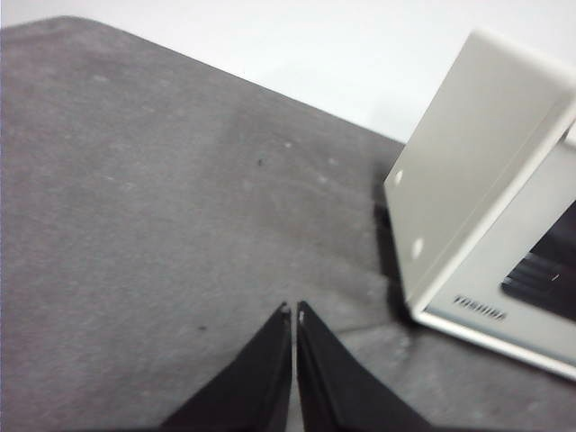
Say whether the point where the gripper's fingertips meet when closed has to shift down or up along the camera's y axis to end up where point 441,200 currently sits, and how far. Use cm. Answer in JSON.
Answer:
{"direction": "up", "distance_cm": 4.2}

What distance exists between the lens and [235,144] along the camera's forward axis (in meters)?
0.475

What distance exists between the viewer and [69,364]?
0.675 feet

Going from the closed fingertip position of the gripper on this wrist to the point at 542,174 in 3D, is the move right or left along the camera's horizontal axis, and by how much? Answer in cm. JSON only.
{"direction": "right", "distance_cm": 13.8}

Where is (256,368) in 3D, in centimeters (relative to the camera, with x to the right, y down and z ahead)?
(-0.8, 3.1, 8.3)

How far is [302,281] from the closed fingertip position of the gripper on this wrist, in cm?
20.0

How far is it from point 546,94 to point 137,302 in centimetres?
26.8

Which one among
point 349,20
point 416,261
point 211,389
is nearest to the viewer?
point 211,389

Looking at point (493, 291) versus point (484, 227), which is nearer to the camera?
point (484, 227)

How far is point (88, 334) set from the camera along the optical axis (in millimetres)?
222

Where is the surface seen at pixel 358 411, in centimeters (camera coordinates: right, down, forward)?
(1.1, 3.3, 6.9)

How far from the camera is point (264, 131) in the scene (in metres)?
0.536

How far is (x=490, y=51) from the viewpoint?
31.9 cm

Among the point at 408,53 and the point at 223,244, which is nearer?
the point at 223,244

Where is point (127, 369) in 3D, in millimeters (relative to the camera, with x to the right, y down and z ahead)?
(-87, 80, 215)

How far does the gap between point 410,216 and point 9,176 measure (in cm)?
31.3

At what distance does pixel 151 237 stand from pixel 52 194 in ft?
0.251

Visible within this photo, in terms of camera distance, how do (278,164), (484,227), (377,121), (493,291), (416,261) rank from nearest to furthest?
(484,227)
(493,291)
(416,261)
(278,164)
(377,121)

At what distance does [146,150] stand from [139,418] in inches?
10.24

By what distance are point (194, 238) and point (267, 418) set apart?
0.821 feet

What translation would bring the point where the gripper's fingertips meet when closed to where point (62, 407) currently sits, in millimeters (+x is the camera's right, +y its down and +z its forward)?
(-108, 58, 66)

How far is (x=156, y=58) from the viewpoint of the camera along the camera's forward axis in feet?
1.978

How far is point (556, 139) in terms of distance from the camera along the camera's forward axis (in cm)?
22.0

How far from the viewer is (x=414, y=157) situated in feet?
1.311

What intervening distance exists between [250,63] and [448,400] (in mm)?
566

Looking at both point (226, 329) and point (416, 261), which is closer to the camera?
point (226, 329)

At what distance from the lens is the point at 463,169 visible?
0.966 ft
